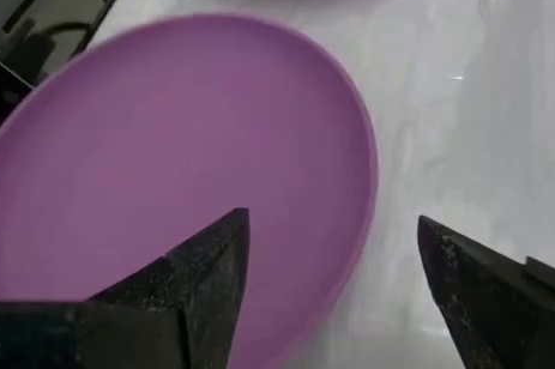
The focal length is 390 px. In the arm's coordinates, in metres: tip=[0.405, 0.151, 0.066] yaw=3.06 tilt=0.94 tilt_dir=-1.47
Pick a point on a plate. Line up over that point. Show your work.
Plate: pixel (170, 165)
Going straight down, the gripper lands at: (348, 267)
Gap right in the picture ≈ -0.093 m
Gap up in the picture ≈ 0.065 m
Picture right, in the arm's axes = (cos(yaw), sin(yaw)) = (cos(3.06), sin(3.06)) = (-0.997, 0.082)
Picture up, in the arm's axes = (-sin(yaw), cos(yaw)) = (-0.082, -0.997)
Move = gap right · picture right + gap up · picture up = -0.093 · (-0.997, 0.082) + 0.065 · (-0.082, -0.997) = (0.087, -0.072) m
New position = tip + move = (0.405, 0.151) + (0.087, -0.072) = (0.492, 0.079) m
Distance to move = √(0.087² + (-0.072)²) = 0.113 m
Lined up to begin with (within 0.02 m)? 0.113 ≥ 0.02, so no
